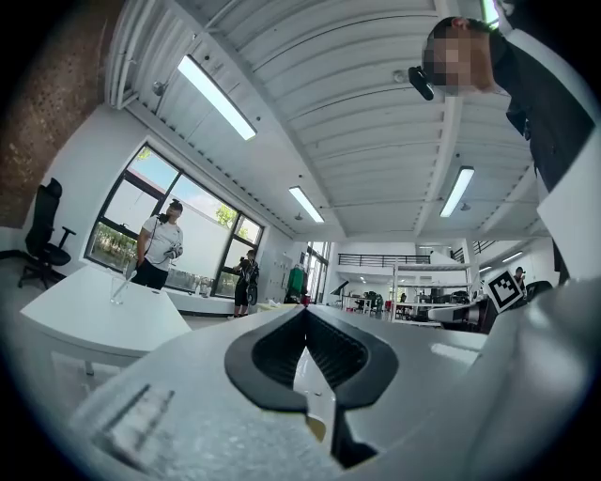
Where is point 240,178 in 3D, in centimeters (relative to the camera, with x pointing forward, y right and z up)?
(267.7, -126.1, 117.9)

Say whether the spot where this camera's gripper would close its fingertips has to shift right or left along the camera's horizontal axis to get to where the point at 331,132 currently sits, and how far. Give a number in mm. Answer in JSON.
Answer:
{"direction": "right", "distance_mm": 368}

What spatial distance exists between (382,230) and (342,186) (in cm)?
203.7

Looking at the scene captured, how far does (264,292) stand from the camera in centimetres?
315.0

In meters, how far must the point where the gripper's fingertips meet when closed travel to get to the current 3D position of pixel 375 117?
1.93

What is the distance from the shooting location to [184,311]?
6.251 feet

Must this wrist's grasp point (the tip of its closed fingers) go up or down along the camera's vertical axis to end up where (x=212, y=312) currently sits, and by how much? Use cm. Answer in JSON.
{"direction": "down", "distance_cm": 153.4}

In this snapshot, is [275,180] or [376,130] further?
[275,180]

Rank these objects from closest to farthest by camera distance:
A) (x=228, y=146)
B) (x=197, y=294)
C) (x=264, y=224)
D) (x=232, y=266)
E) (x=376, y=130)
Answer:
(x=376, y=130) < (x=228, y=146) < (x=197, y=294) < (x=232, y=266) < (x=264, y=224)

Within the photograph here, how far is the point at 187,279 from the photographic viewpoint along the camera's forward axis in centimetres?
228.3

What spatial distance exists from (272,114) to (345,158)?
44.68 inches

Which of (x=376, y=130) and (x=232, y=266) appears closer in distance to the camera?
(x=376, y=130)

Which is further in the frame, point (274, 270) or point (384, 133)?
point (274, 270)

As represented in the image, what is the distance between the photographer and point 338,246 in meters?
5.86

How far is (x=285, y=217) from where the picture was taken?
4.01m

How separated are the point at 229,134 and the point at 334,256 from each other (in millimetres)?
5137

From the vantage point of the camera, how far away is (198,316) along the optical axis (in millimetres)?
2125

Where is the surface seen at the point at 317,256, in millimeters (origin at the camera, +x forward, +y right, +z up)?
(5408, 618, -816)

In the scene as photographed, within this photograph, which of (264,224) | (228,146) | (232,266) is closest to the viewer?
(228,146)

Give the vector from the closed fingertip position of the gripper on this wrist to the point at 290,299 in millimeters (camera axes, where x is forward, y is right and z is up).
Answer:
(4235, -374, -2038)

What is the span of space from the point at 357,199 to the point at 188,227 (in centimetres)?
341.4

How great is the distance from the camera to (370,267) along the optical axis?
5040mm

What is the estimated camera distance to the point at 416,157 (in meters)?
1.47

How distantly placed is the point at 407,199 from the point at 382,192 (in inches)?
21.29

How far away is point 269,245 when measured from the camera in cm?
397.2

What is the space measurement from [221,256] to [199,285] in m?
0.81

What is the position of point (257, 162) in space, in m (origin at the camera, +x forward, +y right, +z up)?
(2.208, -0.755, 1.250)
